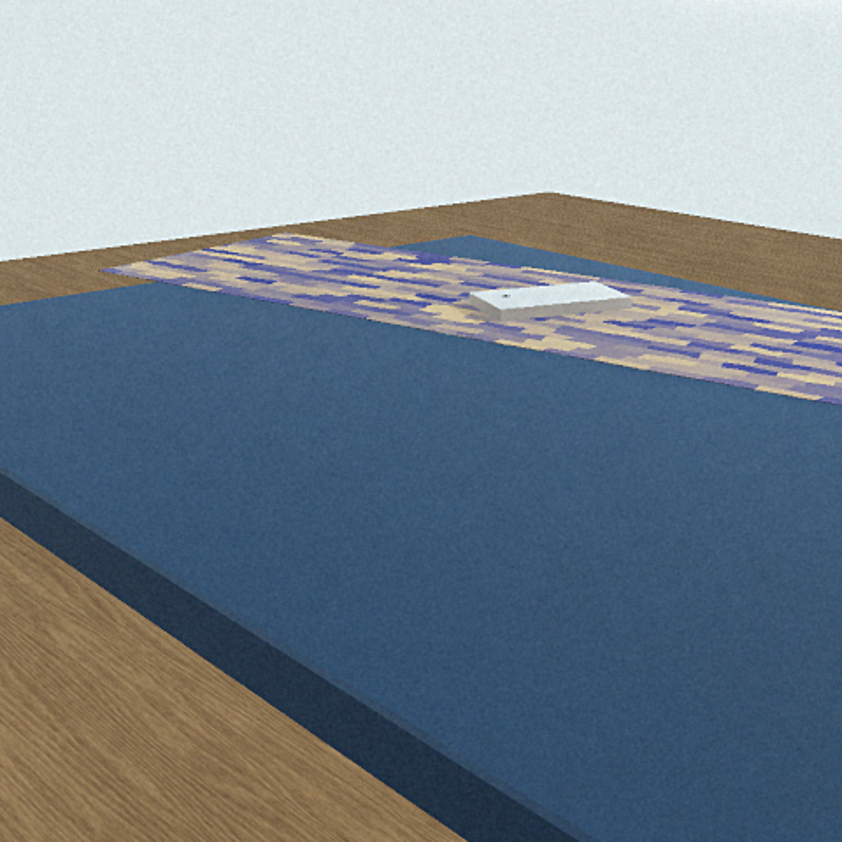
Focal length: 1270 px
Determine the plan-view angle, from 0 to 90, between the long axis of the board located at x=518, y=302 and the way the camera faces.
70°

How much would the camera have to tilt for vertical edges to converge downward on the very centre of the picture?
72°

